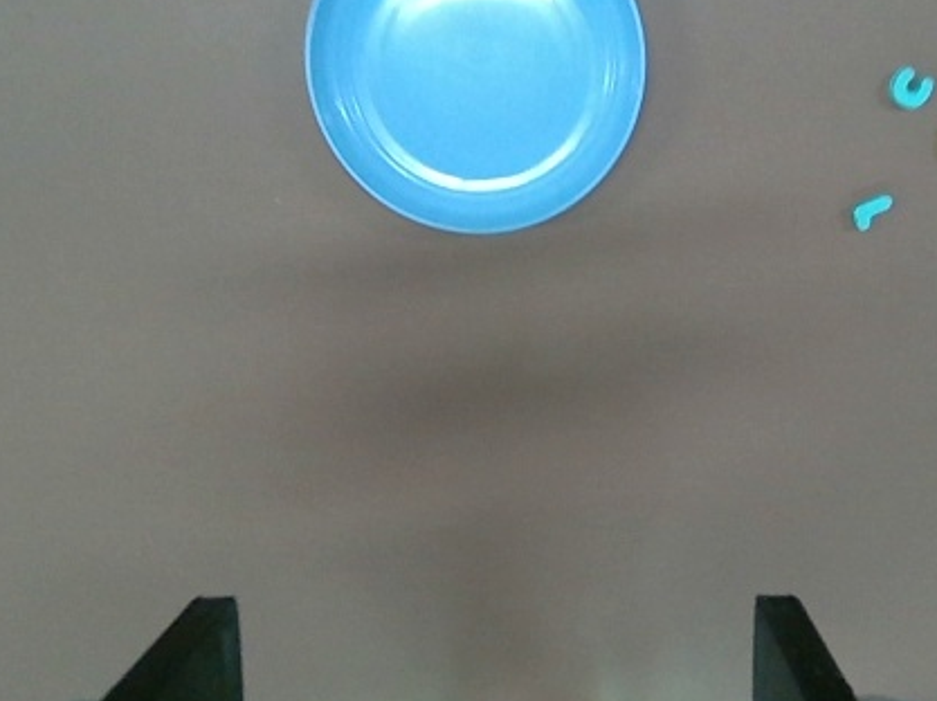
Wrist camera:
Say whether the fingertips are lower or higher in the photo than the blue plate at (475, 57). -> The fingertips are lower in the photo.
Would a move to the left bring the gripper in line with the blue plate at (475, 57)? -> yes
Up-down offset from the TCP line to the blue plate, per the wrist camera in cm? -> Jog 16.8 cm up.
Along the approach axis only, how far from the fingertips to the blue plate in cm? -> 37.5 cm along the approach axis.
